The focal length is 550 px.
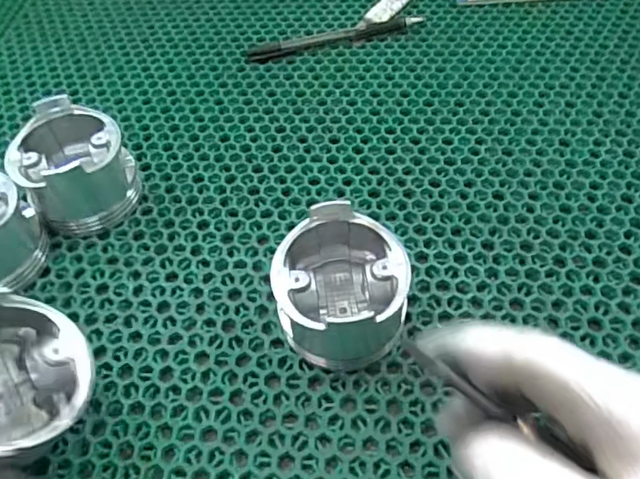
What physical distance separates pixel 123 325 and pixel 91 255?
0.197ft

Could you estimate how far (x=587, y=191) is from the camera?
1.182 feet

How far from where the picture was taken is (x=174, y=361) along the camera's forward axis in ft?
0.997

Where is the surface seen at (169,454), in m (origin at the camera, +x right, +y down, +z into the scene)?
(-0.076, 0.109, 0.275)

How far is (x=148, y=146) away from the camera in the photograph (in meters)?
0.406

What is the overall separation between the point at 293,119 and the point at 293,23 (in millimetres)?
124

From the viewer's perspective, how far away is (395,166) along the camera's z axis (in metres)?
0.382

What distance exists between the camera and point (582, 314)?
308mm

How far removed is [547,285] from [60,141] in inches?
13.02

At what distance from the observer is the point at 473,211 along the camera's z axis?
35.6 centimetres

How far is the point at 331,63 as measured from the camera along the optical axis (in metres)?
0.451

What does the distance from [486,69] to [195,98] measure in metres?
0.234

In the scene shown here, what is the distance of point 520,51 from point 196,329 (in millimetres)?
341

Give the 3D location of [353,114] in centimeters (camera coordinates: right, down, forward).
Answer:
(2.6, -9.6, 41.6)

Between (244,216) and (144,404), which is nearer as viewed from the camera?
(144,404)

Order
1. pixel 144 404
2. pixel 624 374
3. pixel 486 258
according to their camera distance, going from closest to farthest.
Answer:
pixel 624 374, pixel 144 404, pixel 486 258

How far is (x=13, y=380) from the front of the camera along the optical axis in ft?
0.906

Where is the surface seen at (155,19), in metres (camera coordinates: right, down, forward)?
(-0.152, -0.203, 0.503)

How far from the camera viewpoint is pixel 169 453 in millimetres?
276

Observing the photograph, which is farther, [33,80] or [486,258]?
[33,80]

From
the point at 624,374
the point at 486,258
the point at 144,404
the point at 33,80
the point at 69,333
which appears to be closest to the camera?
the point at 624,374

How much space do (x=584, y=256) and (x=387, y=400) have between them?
0.153 meters

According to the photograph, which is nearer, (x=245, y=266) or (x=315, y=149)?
(x=245, y=266)
